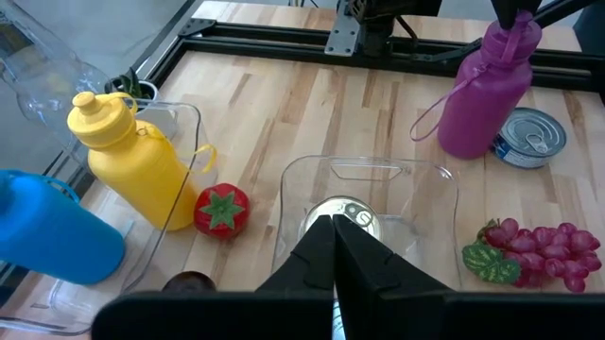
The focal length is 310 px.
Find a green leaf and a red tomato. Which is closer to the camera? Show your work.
Green leaf: pixel (496, 270), depth ≈ 30.7 cm
Red tomato: pixel (221, 212), depth ≈ 34.3 cm
Compare the depths: 30.7 < 34.3
Closer: green leaf
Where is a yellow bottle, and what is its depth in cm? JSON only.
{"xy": [135, 164], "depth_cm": 28.4}
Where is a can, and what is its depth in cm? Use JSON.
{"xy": [530, 140], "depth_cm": 40.3}
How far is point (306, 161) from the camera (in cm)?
44.2
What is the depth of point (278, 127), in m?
0.48
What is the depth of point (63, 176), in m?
0.43
